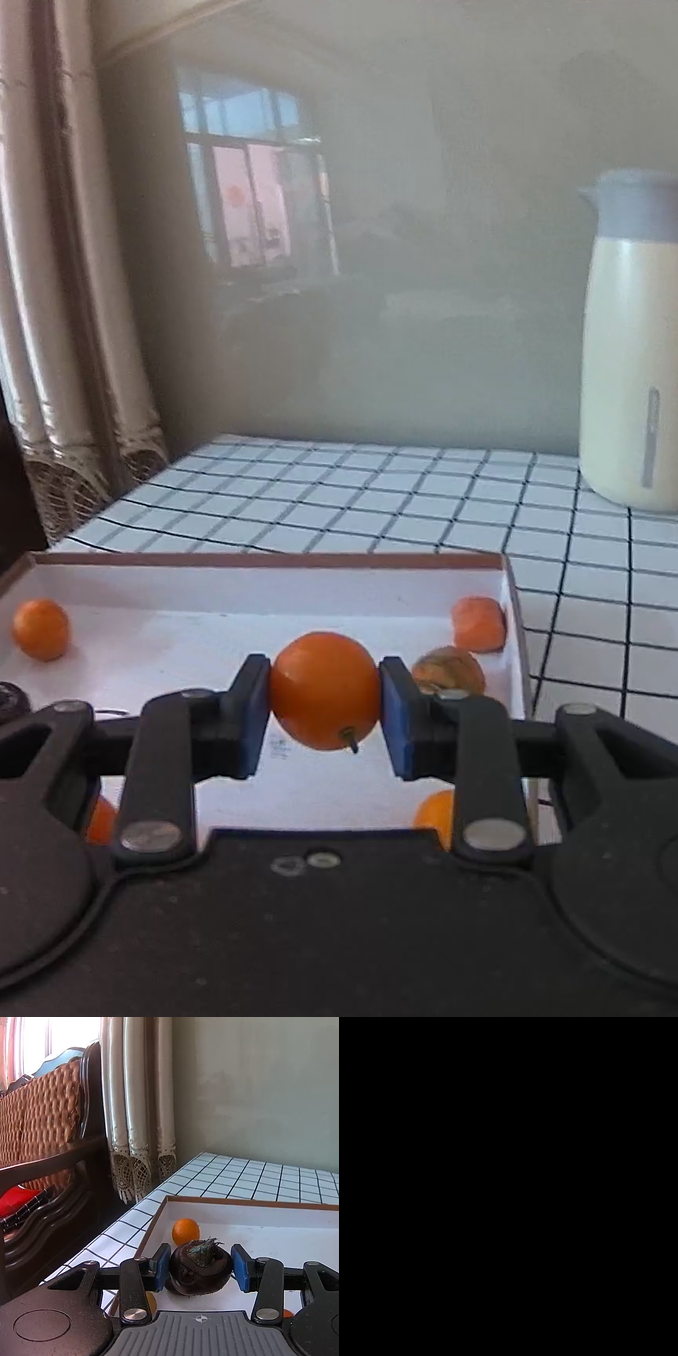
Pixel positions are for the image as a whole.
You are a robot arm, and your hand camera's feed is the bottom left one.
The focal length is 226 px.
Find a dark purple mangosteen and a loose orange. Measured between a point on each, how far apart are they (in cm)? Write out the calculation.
Dark purple mangosteen: pixel (200, 1269), depth ≈ 12.6 cm
Loose orange: pixel (185, 1232), depth ≈ 28.1 cm
Offset across the image ≈ 2.0 cm
Depth offset = 28.1 − 12.6 = 15.5 cm
Distance = √(offset across the image² + depth offset²) = √(2.0² + 15.5²) = 15.6 cm
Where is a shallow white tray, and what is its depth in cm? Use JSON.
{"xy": [262, 1204], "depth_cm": 32.8}
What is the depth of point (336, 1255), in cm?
27.0
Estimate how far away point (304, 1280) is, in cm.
8.6
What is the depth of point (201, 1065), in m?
0.57
